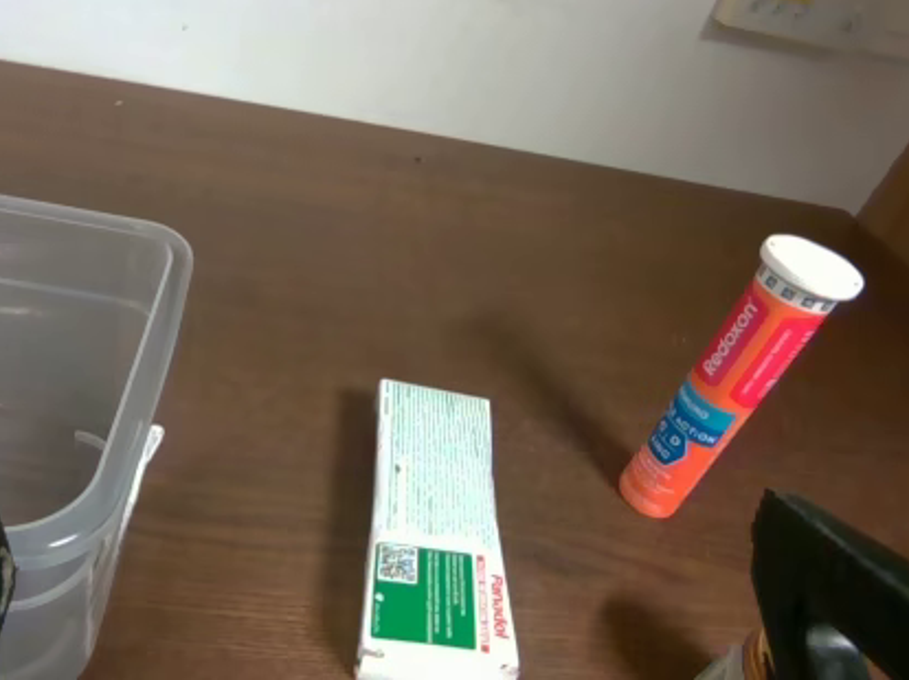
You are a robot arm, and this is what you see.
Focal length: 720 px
In the photo, does the green-and-white box at (438, 621) lie right or left of the white cap at (800, 259)?
Left.
For moving the green-and-white box at (438, 621) to the white cap at (800, 259), state the direction in the image: up or down.
Up.
